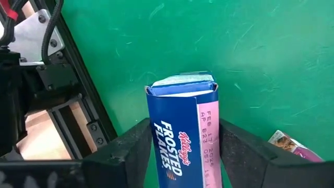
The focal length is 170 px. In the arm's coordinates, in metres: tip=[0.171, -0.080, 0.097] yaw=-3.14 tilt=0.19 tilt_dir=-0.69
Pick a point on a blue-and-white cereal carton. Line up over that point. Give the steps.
Blue-and-white cereal carton: pixel (182, 130)
Going straight down, the gripper lands at: (184, 125)
Gap right in the image: about 0.000 m
Gap up in the image: about 0.005 m (as if seen from straight overhead; perspective puts the point's pixel below the landing spot)
Image right, in the arm's axes = (cos(yaw), sin(yaw)) = (cos(-3.14), sin(-3.14)) = (-1.000, -0.002)
Image up, in the arm's axes = (-sin(yaw), cos(yaw)) = (0.002, -1.000)
Move = gap right * image right + gap up * image up = 0.000 * (-1.000, -0.002) + 0.005 * (0.002, -1.000) = (0.000, -0.005) m
New position = tip + move = (0.171, -0.080) + (0.000, -0.005) = (0.171, -0.085) m
Length of the move = sqrt(0.000^2 + (-0.005)^2) = 0.005 m
Already lined up (within 0.02 m)? 0.005 < 0.02, so yes
